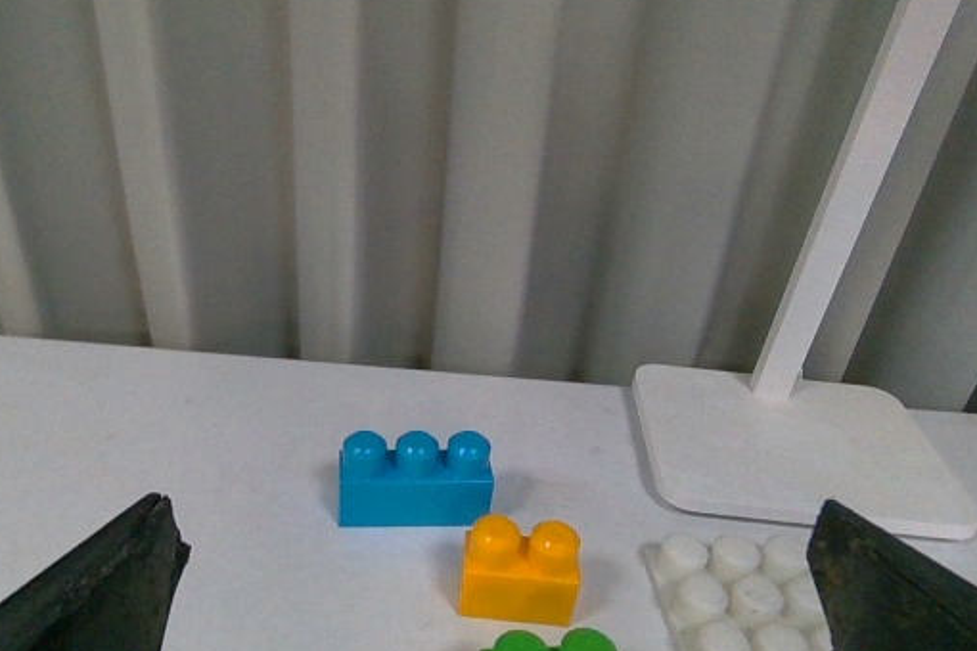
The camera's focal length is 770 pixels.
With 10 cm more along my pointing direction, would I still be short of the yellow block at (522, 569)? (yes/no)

Yes

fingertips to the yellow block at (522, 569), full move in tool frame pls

0.050 m to the right / 0.234 m down / 0.234 m forward

